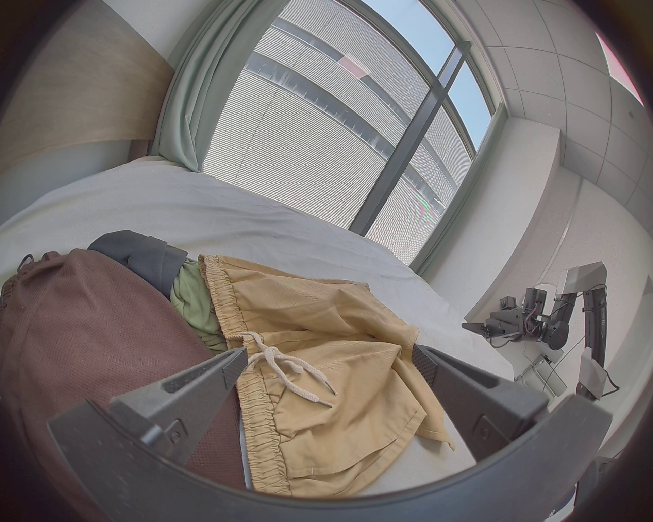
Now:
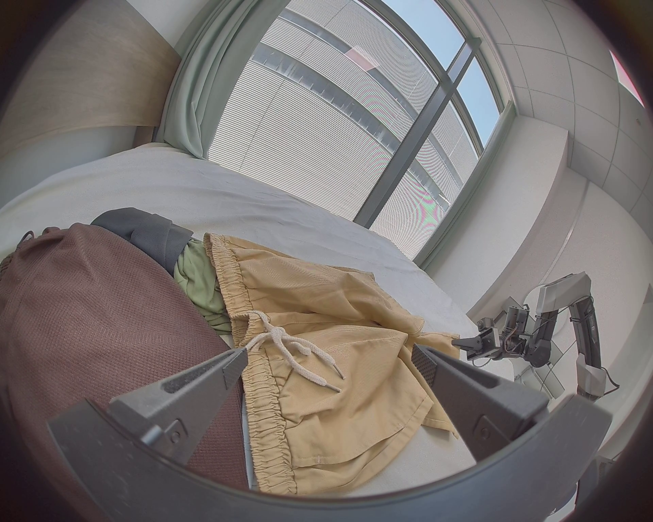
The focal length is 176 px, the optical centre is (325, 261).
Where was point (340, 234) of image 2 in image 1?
[335, 244]
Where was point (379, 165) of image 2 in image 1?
[374, 171]
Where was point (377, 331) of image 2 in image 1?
[370, 346]
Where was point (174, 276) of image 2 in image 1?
[171, 299]
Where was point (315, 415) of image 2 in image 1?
[307, 429]
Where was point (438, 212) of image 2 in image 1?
[434, 215]
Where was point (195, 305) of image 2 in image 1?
[192, 327]
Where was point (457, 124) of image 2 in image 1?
[450, 128]
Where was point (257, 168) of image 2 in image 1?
[252, 180]
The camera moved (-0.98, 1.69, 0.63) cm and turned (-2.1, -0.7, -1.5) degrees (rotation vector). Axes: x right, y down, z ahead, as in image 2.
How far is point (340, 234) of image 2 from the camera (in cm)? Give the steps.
Same point in image 1: (335, 244)
Lens distortion: small
Without the rotation = (335, 244) rotated by (2.1, 0.7, 1.5) degrees = (338, 238)
Disparity in y = 238 − 234 = 4 px, too small to triangulate
Estimated depth ≈ 81.9 cm
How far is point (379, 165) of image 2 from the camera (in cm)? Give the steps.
Same point in image 1: (374, 171)
Lens distortion: too large to triangulate
Estimated depth ≈ 131.9 cm
